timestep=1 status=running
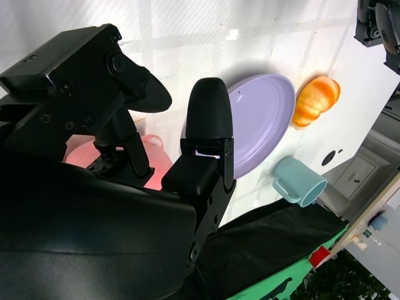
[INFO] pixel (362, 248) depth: 2.29 metres
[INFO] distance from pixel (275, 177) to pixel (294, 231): 0.58 metres
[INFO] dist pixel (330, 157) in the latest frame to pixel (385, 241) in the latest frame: 2.07 metres
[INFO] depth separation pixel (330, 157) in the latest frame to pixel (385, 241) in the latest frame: 1.45 metres
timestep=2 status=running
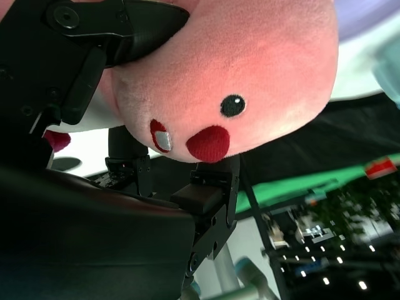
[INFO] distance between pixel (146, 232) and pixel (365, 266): 5.42 metres
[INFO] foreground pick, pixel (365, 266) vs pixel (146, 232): Pixel (146, 232)
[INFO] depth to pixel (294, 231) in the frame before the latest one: 1.02 metres
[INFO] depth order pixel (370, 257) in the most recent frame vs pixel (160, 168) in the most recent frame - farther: Pixel (370, 257) in the most recent frame
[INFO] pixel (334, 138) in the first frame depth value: 0.65 metres
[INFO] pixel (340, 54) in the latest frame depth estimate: 0.35 metres
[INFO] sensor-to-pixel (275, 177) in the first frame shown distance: 0.55 metres
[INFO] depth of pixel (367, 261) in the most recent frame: 4.23 metres
